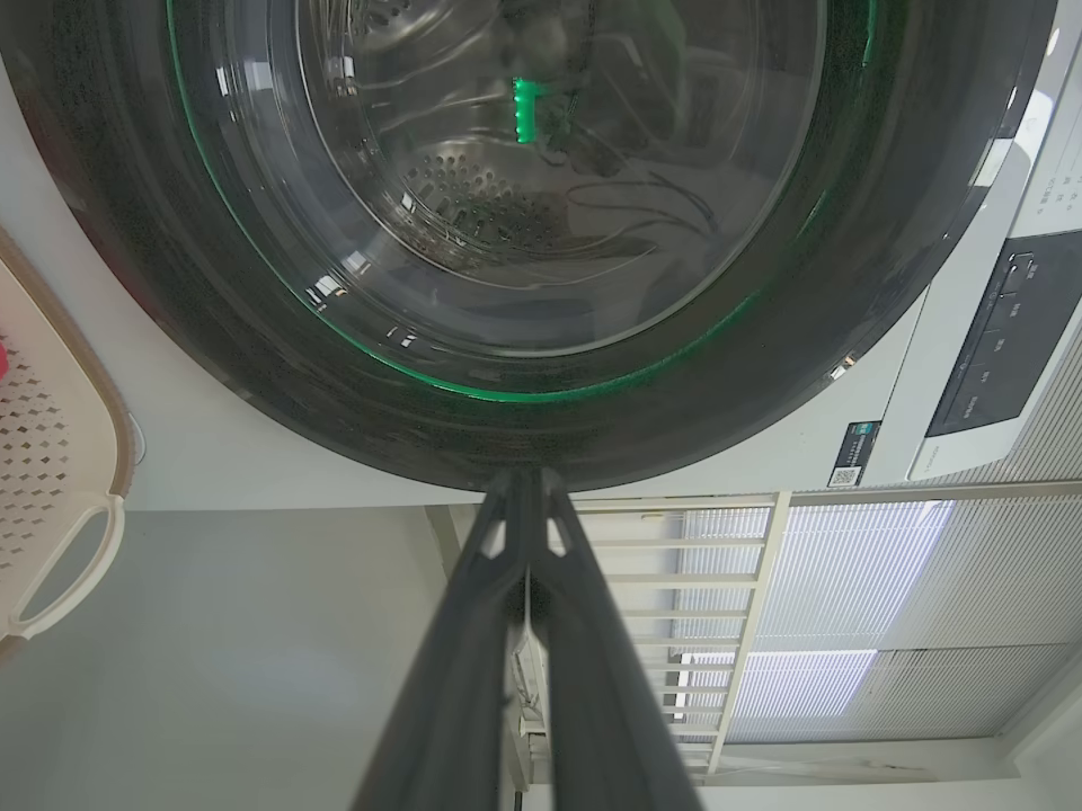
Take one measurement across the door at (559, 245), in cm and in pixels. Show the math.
Physical size ≈ 48.3 cm
Edge pixels: (98, 245), (954, 245)
Size in the image = 954 − 98 = 856 px
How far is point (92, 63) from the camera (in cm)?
25.4
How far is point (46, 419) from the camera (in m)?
0.424
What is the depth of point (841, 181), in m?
0.290
